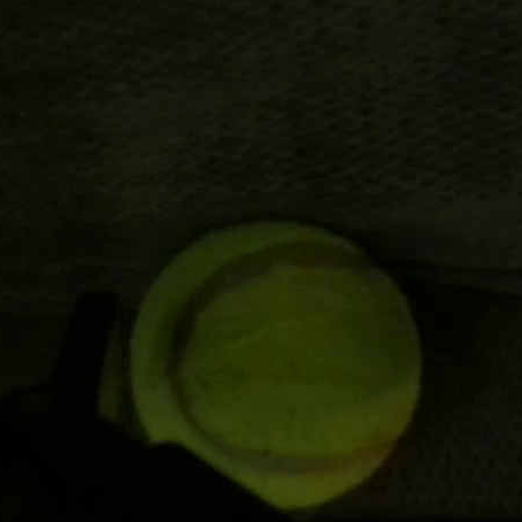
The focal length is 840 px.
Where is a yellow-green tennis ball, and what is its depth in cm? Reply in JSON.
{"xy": [276, 353], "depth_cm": 16.6}
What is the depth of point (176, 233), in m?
0.193
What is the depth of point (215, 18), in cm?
15.4
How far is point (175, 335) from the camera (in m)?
0.172
